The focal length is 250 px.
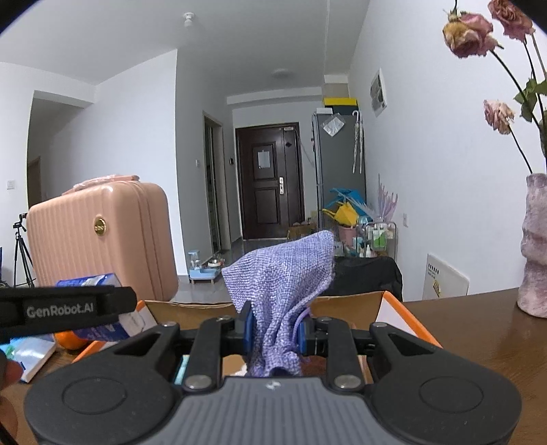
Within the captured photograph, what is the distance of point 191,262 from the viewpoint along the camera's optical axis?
2.780 metres

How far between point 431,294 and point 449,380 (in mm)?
1335

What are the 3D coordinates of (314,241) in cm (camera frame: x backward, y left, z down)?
(-16.5, -2.6, -0.4)

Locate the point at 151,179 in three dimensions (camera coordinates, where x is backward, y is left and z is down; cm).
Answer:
(-248.5, 133.7, -73.2)

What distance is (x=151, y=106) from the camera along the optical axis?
228.8 centimetres

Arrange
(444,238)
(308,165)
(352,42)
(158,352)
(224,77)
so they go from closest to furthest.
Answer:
(158,352)
(444,238)
(352,42)
(224,77)
(308,165)

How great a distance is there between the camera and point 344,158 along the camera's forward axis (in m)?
2.642

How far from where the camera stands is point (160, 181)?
2482 millimetres

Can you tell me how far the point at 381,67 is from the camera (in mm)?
1523

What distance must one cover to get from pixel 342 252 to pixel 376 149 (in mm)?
1085

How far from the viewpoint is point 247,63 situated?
9.059ft

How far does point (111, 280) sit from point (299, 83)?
4.355 meters

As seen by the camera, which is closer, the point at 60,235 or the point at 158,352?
the point at 158,352

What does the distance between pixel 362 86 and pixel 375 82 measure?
58.9 cm

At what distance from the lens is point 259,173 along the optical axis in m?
4.507

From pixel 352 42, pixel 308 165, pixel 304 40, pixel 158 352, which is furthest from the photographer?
pixel 308 165

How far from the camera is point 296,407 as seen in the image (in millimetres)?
48

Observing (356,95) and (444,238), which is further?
(356,95)

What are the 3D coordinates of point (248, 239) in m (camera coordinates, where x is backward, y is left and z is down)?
(-4.808, 0.489, -0.144)

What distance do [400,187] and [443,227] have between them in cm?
65.7

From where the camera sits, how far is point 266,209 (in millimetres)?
4645

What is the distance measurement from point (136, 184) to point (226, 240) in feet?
11.593
